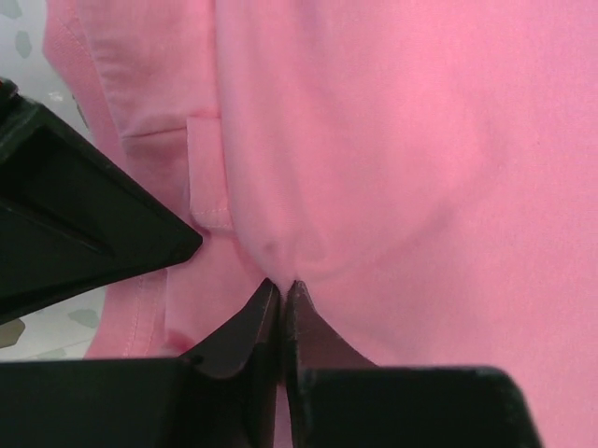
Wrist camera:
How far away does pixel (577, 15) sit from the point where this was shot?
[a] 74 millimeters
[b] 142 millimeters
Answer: [b] 142 millimeters
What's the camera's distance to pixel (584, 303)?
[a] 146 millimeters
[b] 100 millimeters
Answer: [a] 146 millimeters
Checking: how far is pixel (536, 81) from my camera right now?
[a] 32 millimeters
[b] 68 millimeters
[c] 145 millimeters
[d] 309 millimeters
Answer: [c] 145 millimeters
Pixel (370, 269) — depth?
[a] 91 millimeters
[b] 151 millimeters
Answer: [b] 151 millimeters
